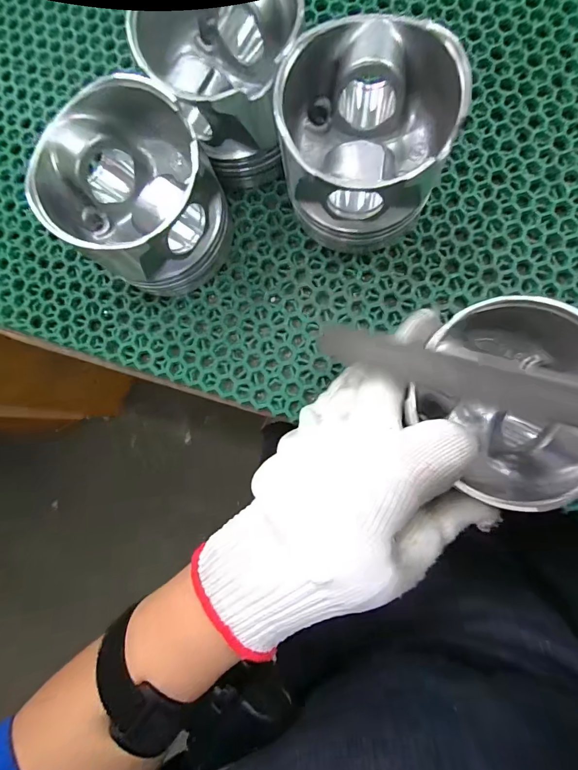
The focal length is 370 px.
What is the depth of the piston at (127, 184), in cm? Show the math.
Endpoints: (54, 117), (223, 263)
Actual size ≈ 13.1 cm
Apparent size = √((223 − 54)² + (263 − 117)²) = 223 px
Distance = focal length × actual size ÷ apparent size = 370 × 13.1 ÷ 223 = 21.7 cm
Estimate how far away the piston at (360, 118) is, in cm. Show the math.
Endpoints: (371, 14), (371, 249)
Actual size ≈ 13.1 cm
Apparent size = 249 − 14 = 235 px
Distance = focal length × actual size ÷ apparent size = 370 × 13.1 ÷ 235 = 20.6 cm
